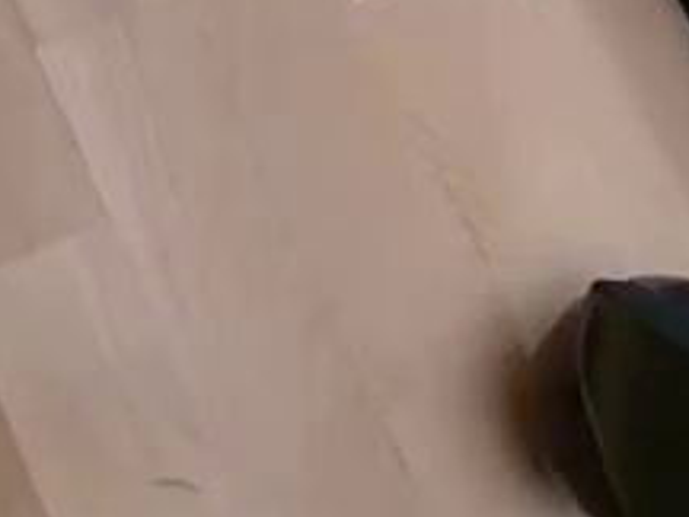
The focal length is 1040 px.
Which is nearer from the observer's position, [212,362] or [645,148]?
[212,362]

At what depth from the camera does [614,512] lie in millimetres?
284

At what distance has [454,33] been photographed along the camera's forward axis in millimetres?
326

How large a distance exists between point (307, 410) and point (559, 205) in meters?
0.100

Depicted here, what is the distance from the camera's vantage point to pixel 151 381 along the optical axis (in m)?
0.279

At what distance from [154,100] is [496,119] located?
10.5 cm

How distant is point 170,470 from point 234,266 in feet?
0.192

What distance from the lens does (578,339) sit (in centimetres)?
30.4

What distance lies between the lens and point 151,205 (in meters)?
0.288

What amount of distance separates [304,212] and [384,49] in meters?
0.058

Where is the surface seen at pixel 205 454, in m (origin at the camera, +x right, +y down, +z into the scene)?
(-0.038, 0.053, 0.280)

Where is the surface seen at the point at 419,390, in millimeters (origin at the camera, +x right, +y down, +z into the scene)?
(19, 37, 302)

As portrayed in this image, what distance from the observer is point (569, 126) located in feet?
1.094

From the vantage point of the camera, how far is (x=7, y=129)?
0.277 m

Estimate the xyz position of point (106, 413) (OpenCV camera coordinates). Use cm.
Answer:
(-6.4, 4.2, 27.4)

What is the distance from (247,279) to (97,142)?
58 millimetres

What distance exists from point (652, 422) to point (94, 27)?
0.229 metres

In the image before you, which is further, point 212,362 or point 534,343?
point 534,343

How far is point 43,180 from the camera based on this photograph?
279mm

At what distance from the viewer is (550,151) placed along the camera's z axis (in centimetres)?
32.9
